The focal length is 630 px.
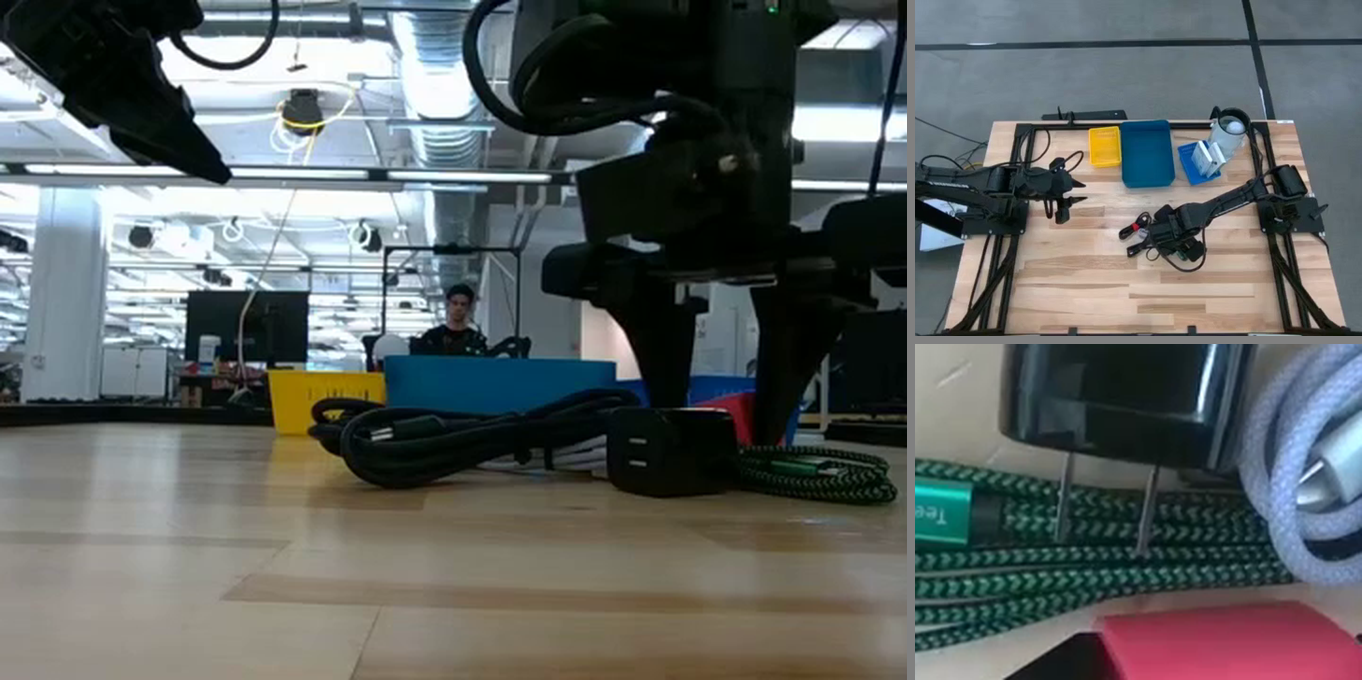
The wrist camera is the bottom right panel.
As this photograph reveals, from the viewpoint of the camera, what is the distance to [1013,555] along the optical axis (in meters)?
0.11

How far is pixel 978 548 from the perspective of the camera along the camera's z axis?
4.15 inches

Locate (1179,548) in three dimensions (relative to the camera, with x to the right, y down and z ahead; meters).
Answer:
(0.007, 0.006, 0.106)

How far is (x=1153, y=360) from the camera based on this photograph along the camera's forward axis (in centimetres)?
8.1

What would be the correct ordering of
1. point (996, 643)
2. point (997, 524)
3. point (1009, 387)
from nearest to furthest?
1. point (1009, 387)
2. point (997, 524)
3. point (996, 643)

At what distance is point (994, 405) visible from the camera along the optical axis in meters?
0.11

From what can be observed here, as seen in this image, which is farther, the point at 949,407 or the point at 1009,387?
the point at 949,407

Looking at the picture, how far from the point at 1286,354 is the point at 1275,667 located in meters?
0.05

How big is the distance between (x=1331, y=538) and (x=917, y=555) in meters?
0.07

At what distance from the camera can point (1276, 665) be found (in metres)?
0.09

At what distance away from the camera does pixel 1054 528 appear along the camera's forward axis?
104 millimetres

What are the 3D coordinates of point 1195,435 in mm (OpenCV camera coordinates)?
(7, -10, 83)

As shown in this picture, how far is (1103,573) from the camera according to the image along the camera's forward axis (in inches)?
4.05

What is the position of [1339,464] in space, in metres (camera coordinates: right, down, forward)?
(0.029, -0.007, 0.090)

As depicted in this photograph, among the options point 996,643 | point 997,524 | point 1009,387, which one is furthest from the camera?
point 996,643

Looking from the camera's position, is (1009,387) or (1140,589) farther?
(1140,589)

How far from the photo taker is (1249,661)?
0.09 m

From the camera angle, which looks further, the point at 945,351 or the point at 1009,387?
the point at 945,351

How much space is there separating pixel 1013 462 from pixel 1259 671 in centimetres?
5.5

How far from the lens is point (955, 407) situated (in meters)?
0.11

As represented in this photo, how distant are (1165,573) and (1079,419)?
0.105 feet

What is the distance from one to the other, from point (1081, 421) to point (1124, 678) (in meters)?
0.04
